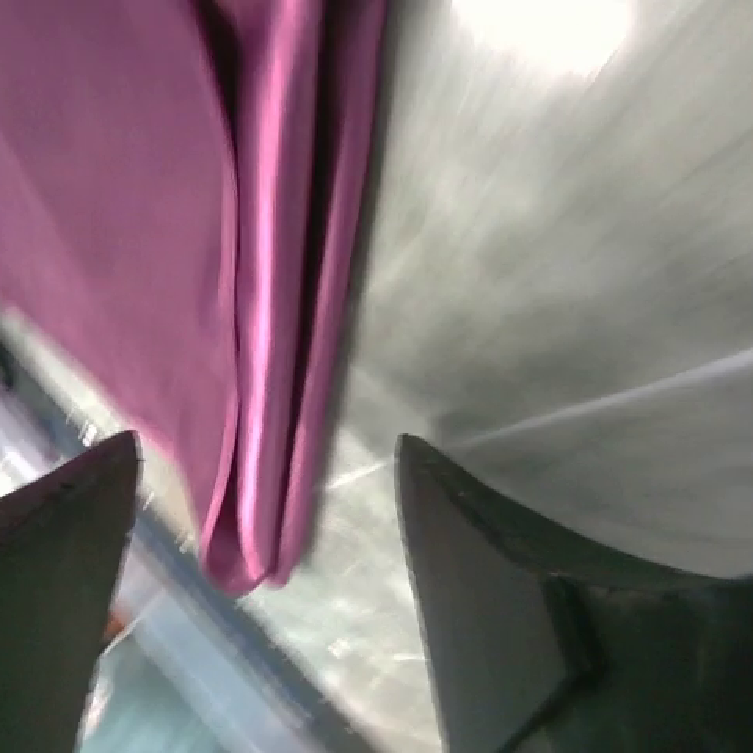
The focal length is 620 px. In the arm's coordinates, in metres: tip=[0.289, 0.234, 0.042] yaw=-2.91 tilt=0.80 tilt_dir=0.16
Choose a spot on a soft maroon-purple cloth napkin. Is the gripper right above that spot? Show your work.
Soft maroon-purple cloth napkin: at (157, 156)
Spot straight below the gripper: (337, 393)
Offset right in the picture ≈ -0.070 m
Offset up in the picture ≈ 0.040 m
Picture right, in the arm's axes = (cos(yaw), sin(yaw)) = (cos(-2.91), sin(-2.91)) = (-0.973, -0.230)
Picture up, in the arm's axes = (-sin(yaw), cos(yaw)) = (0.230, -0.973)
Move = offset right × picture right + offset up × picture up = -0.070 × (-0.973, -0.230) + 0.040 × (0.230, -0.973) = (0.077, -0.023) m
New position = tip + move = (0.289, 0.234) + (0.077, -0.023) = (0.366, 0.211) m
Length of the move = √(0.077² + (-0.023)²) = 0.080 m
Lined up (within 0.02 m)? 0.080 ≥ 0.02, so no
